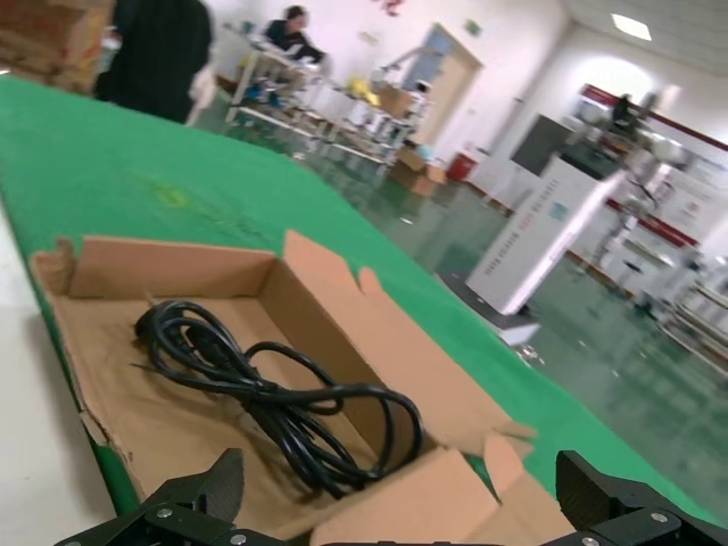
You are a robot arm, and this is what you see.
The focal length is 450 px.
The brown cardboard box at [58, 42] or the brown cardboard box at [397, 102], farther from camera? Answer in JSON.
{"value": "brown cardboard box at [397, 102]"}

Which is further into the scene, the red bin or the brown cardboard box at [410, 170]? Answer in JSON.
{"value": "red bin"}

